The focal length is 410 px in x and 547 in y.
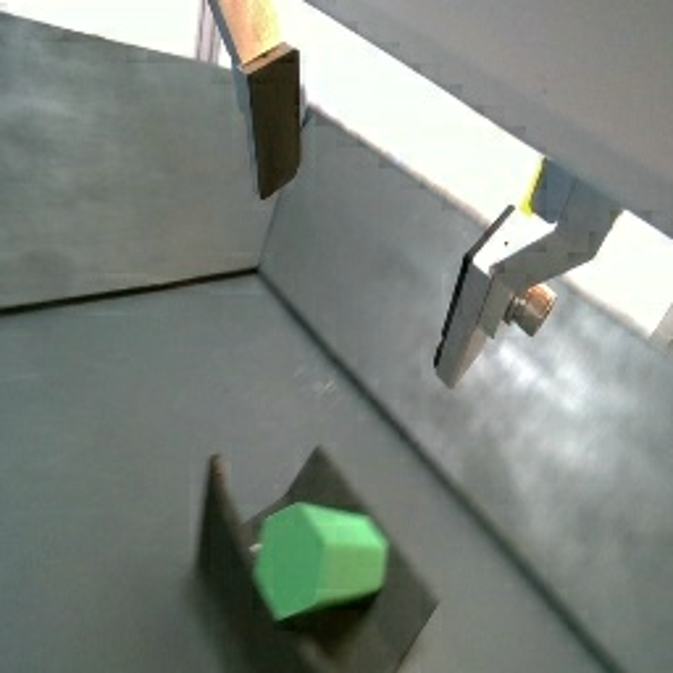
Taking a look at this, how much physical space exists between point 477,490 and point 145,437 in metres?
0.291

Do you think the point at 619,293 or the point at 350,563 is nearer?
the point at 350,563

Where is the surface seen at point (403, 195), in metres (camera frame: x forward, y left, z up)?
(0.517, -0.094, 0.135)

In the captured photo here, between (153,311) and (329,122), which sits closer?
(153,311)

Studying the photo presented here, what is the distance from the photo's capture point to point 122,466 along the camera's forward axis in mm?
302

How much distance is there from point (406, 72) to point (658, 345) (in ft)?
1.333

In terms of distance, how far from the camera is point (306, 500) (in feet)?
1.028

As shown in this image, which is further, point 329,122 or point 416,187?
point 329,122

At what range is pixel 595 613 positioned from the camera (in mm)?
325

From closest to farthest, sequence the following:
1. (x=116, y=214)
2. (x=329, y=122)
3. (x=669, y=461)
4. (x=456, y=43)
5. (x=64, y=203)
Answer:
(x=456, y=43), (x=669, y=461), (x=64, y=203), (x=116, y=214), (x=329, y=122)

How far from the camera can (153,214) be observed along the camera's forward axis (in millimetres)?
458

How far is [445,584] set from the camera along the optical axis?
12.61 inches

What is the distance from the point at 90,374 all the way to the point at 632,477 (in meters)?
0.467

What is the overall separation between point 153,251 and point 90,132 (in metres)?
0.106

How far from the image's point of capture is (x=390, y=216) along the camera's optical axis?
0.512 metres

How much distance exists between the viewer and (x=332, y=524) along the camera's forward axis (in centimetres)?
22.0

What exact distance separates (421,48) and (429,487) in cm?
34.7

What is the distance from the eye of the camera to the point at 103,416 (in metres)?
0.326

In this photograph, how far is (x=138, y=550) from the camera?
0.868ft

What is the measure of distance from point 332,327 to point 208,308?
14.2 centimetres

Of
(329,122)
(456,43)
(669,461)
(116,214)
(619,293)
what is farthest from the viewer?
(329,122)

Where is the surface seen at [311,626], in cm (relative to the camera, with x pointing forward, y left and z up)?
(25.9, 1.1, -13.7)

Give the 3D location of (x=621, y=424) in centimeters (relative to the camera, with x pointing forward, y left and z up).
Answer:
(36.2, -26.1, -5.7)
